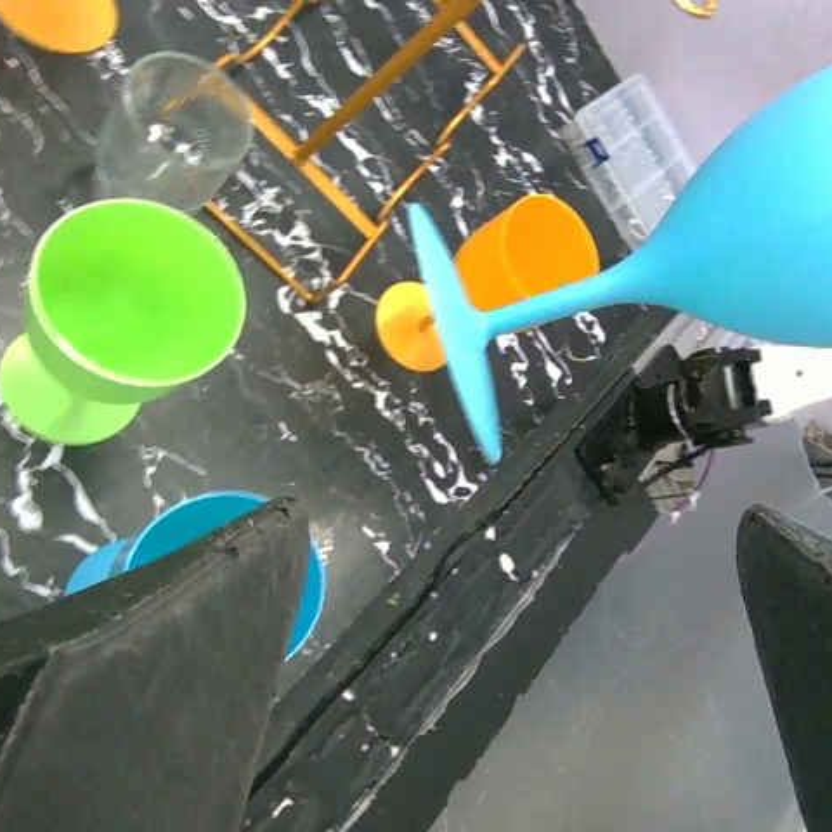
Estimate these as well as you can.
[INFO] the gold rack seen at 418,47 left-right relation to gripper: Left
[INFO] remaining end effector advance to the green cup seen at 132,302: 19.7 cm
